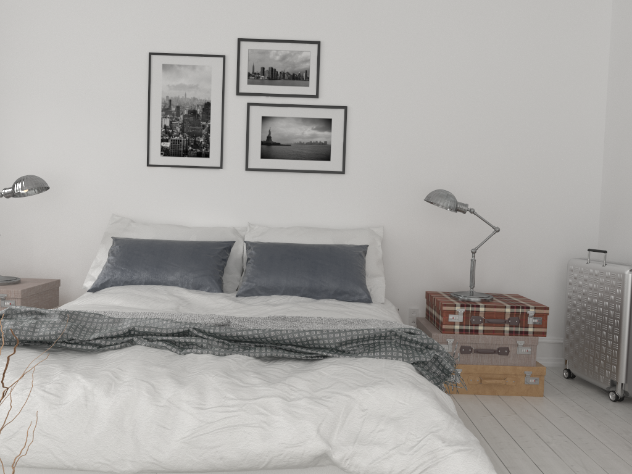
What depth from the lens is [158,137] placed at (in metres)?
3.95

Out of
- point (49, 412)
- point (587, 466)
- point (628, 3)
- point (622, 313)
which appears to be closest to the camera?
point (49, 412)

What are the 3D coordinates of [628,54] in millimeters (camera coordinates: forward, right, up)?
(3698, 2112, 1236)

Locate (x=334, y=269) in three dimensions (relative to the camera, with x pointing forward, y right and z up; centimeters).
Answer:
(337, 12, -20)

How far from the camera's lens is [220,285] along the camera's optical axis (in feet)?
10.9

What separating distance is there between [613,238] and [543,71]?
1.28m

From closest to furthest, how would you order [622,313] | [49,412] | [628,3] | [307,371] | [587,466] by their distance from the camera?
[49,412]
[307,371]
[587,466]
[622,313]
[628,3]

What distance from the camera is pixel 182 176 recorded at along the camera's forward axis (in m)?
3.97

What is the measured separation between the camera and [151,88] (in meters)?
3.93

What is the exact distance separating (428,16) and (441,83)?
0.48 metres

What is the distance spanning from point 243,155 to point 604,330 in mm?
2647

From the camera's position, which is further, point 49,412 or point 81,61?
point 81,61

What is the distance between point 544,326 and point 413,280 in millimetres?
989

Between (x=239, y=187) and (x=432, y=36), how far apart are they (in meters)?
1.77

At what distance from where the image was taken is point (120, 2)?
3.90 meters

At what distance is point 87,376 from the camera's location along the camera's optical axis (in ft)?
5.95

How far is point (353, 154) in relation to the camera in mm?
3966

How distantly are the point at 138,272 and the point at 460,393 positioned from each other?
2088 mm

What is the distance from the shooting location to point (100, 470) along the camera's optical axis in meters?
1.66

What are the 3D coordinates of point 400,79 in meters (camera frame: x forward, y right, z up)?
(3.94, 0.61, 1.13)

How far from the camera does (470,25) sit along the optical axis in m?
3.93

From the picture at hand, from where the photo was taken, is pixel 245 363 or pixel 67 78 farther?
pixel 67 78

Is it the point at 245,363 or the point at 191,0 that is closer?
the point at 245,363
